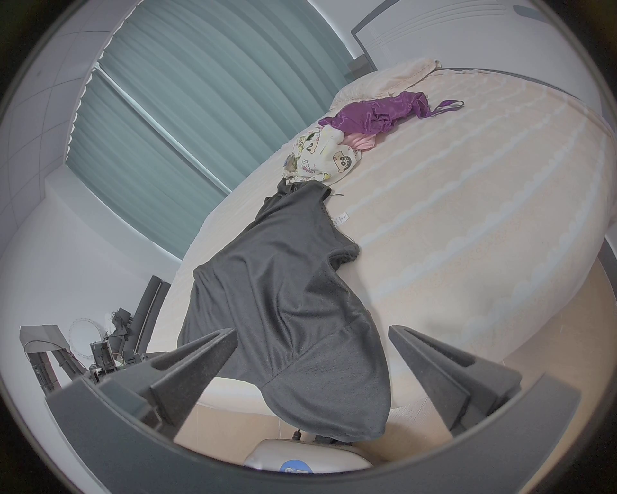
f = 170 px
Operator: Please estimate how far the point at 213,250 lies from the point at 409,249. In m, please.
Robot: 0.710
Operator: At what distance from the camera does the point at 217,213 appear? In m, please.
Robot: 1.214
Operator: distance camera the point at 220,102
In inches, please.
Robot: 43.4
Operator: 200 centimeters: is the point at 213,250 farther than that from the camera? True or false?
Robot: False.
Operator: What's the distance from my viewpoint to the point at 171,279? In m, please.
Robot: 2.076
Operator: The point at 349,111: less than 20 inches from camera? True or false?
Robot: True.
